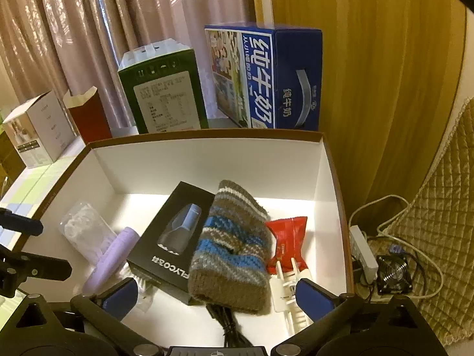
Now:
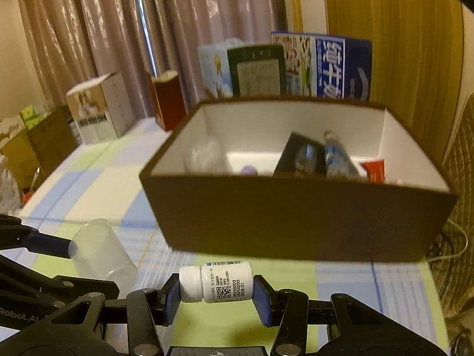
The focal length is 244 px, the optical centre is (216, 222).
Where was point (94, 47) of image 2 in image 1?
[57, 44]
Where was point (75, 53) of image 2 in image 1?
[40, 51]
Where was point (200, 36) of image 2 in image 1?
[164, 27]
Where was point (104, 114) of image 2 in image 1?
[36, 141]
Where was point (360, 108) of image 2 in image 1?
[280, 141]
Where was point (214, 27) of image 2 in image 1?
[176, 14]
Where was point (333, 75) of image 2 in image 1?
[262, 83]
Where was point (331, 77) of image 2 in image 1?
[260, 85]
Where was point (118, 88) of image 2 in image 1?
[50, 108]
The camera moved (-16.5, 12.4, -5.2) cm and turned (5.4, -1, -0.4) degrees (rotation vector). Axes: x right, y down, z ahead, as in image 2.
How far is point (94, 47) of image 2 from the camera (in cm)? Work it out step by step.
In image 1: (57, 44)
Lens distortion: too large to triangulate
Depth by eye ≈ 113.5 cm
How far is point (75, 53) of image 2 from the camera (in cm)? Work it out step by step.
In image 1: (40, 51)
Lens distortion: too large to triangulate
Depth by eye ≈ 115.5 cm
